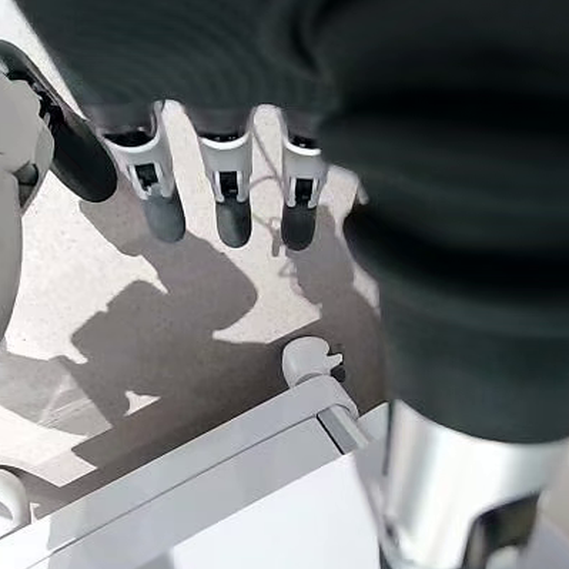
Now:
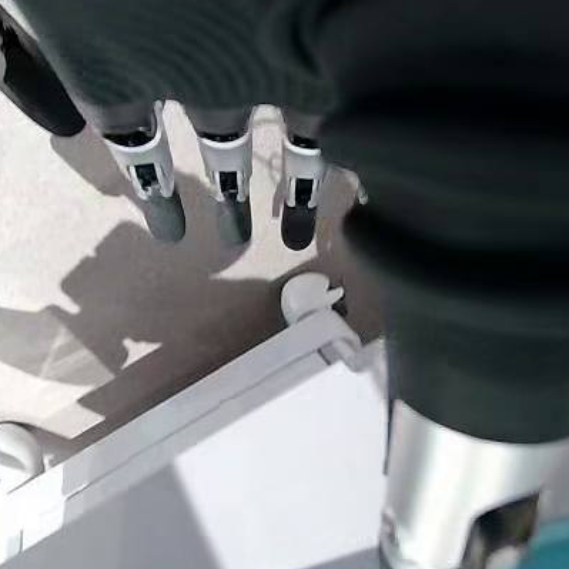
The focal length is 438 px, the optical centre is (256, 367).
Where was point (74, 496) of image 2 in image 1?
[59, 552]
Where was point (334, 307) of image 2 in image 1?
[333, 373]
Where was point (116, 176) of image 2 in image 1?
[136, 239]
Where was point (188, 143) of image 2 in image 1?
[207, 215]
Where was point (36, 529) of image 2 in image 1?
out of view
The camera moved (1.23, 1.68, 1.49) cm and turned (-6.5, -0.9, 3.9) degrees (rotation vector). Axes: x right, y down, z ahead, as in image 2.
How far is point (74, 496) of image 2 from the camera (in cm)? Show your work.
Match in image 1: (59, 552)
Lens distortion: small
Corrected for the turn = (59, 552) rotated by (6.5, 0.9, -3.9) degrees = (86, 507)
Parallax in x = 86 - 74 = 12 px
Pixels from centre = 86 - 256 = -170 px
Depth = (focal length * move right - pixels from centre * move ahead) / parallax = (438 * 1.23 - (-170) * 1.49) / 12 = (538.74 - (-253.3)) / 12 = 792.04 / 12 = 66.0 cm
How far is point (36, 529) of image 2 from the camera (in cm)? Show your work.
Match in image 1: out of view, so can't triangulate
Estimated depth ~ 64.3 cm
